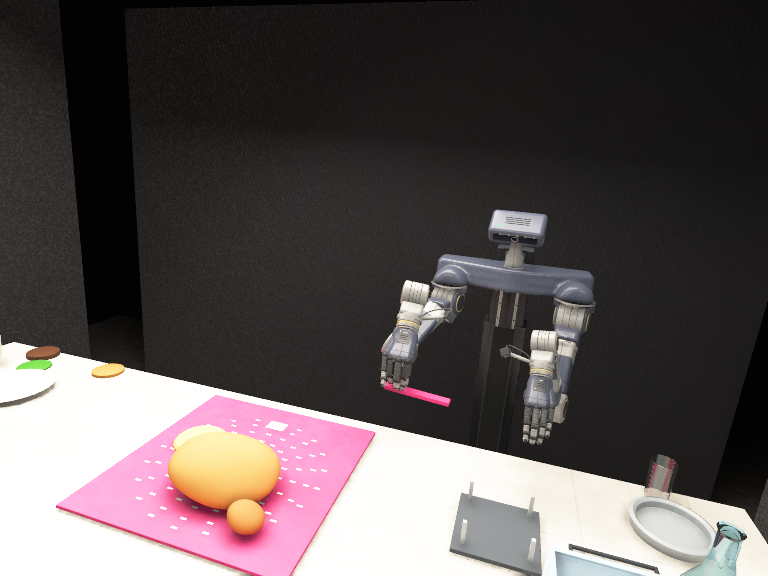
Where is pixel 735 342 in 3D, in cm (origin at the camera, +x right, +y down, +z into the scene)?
(169.1, 26.2, 221.6)

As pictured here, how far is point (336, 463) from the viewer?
1.310 meters

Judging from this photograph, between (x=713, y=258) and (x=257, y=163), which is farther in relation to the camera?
(x=257, y=163)

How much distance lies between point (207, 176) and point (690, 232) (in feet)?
8.733

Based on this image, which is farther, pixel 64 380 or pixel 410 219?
pixel 410 219

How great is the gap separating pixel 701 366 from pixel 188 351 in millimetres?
3069

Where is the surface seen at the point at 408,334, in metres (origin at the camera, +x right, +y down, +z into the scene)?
(0.061, 0.116, 1.153)

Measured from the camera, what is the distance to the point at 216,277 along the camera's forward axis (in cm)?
299.6

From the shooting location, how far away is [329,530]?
3.553 feet

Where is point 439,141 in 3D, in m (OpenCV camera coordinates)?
(0.290, -0.766, 2.409)

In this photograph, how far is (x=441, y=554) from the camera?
3.409 feet

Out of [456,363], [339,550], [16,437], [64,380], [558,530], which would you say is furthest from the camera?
[456,363]

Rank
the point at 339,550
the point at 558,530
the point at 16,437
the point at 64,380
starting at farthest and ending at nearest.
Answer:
the point at 64,380
the point at 16,437
the point at 558,530
the point at 339,550

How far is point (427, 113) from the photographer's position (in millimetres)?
2396

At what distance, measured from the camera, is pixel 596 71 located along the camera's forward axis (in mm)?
2139

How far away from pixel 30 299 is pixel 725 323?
3.513m

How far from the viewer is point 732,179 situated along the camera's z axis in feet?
6.820

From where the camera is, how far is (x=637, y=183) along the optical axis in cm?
219.0

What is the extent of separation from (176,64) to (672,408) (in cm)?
336.8

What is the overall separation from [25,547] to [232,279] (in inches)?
82.25

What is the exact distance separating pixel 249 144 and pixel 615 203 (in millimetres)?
2028

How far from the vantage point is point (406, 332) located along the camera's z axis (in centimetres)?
115.7

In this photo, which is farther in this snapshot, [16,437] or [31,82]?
[31,82]
